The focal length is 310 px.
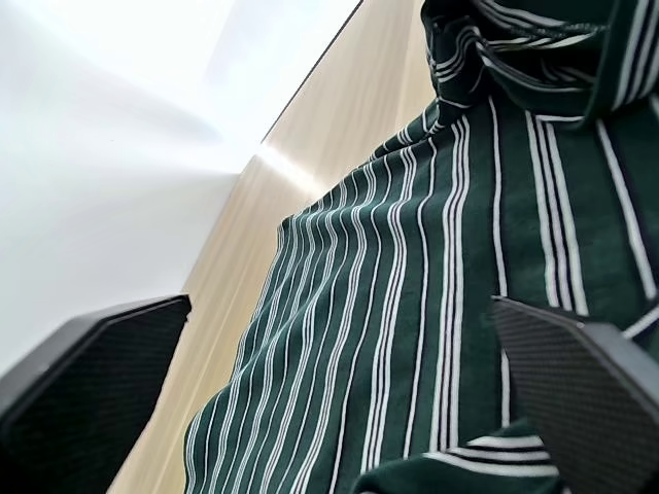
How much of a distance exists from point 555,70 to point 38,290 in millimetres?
792

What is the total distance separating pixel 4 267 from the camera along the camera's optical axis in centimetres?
55.3

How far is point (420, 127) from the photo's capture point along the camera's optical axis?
0.20 metres

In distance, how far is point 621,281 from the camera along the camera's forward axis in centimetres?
8.5

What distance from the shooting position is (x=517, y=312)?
0.238 ft

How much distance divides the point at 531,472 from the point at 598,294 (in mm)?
52

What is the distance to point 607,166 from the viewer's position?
102mm

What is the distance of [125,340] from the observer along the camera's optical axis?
0.07 m

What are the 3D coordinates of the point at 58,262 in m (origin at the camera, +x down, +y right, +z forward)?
(-0.012, -0.535, 0.602)

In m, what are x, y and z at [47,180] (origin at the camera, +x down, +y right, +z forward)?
(-0.175, -0.566, 0.611)

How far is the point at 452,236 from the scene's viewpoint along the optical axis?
0.14 m

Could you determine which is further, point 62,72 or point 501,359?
point 62,72

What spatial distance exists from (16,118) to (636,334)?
918mm

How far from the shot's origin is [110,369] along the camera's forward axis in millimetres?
64

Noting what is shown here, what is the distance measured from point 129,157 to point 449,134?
766 mm

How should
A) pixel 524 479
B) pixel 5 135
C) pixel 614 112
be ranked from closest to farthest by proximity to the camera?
pixel 524 479
pixel 614 112
pixel 5 135

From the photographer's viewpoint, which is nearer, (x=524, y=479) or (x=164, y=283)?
(x=524, y=479)

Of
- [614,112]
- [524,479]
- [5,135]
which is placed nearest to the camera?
[524,479]

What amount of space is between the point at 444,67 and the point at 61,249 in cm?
74.3

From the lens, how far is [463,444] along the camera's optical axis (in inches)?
3.80

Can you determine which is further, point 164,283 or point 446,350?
point 164,283

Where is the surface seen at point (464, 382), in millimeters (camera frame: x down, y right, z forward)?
(39, 44, 106)

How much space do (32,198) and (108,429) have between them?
773 mm
